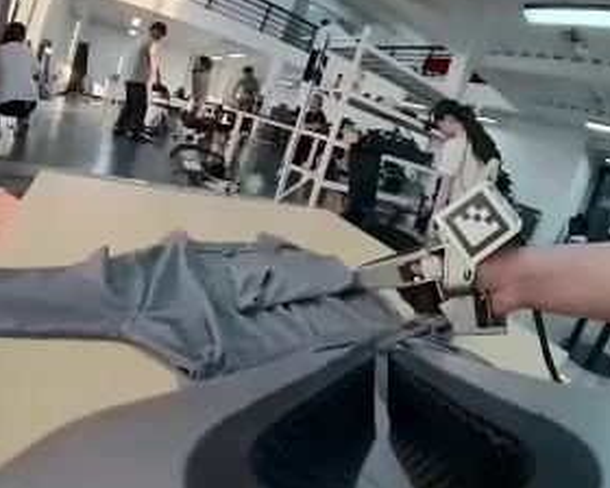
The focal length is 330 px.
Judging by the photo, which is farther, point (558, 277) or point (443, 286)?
point (443, 286)

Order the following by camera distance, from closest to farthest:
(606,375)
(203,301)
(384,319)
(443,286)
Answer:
(443,286) < (203,301) < (384,319) < (606,375)

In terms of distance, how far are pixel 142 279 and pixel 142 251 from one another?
0.08 m

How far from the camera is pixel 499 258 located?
313 mm

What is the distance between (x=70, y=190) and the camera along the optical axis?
2.523 ft

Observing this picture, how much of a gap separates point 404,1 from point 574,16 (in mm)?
1804

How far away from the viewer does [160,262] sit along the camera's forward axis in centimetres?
56.3

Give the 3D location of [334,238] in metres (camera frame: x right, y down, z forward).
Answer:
(0.090, -0.016, 1.023)

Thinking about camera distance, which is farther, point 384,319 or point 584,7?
point 584,7

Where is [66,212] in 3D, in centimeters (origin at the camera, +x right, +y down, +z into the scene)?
(-51.7, -5.2, 65.9)

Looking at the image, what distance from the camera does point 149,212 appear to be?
80.4 cm

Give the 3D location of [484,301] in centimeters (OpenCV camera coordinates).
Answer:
(19.5, 6.9, 32.9)

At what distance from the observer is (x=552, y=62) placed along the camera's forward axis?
2.89 m

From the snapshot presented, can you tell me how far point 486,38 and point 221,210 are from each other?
13.373 ft

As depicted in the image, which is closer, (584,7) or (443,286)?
(443,286)

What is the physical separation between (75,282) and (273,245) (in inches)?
16.15

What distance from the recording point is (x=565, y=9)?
1517mm

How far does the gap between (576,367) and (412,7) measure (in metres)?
3.78

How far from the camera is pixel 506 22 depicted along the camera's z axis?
2590mm

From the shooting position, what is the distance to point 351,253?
93.3cm

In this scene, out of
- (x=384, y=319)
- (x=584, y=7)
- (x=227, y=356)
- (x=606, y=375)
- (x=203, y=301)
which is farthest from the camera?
(x=606, y=375)

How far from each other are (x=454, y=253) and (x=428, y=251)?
3.4 cm

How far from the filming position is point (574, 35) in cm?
175.1
